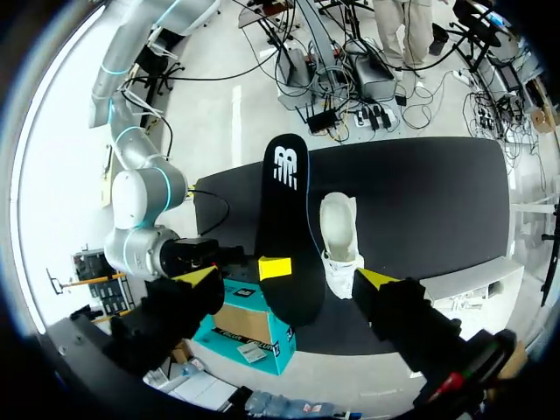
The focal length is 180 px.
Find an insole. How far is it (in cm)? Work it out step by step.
Pixel: (294, 297)
Edge pixels: (257, 235), (309, 228)
Span in pixels = sqrt((309 - 257)**2 + (235 - 228)**2) = 52 px
Real span ~ 6.5 cm
Distance = focal length * real span / span in pixels = 180 * 6.5 / 52 = 22.5 cm
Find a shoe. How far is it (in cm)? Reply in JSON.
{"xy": [341, 257], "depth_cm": 37.4}
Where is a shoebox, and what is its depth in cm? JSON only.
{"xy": [243, 332], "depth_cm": 61.6}
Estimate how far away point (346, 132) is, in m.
1.080
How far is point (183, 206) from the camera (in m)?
1.847
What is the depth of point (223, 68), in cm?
167.3
